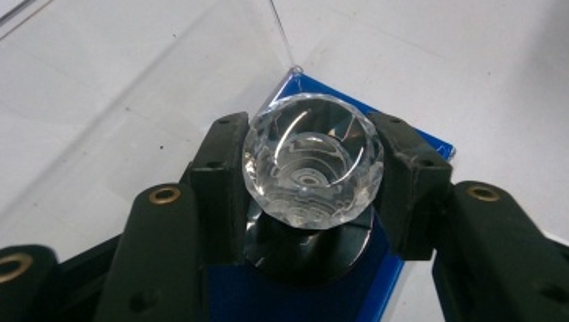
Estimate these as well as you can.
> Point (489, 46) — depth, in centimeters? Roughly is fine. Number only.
20
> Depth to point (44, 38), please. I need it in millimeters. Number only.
193
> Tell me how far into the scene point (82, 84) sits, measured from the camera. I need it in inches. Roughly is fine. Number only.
7
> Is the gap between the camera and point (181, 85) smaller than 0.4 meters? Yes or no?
yes
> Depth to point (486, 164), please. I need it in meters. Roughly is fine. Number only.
0.17
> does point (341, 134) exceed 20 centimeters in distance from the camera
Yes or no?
no
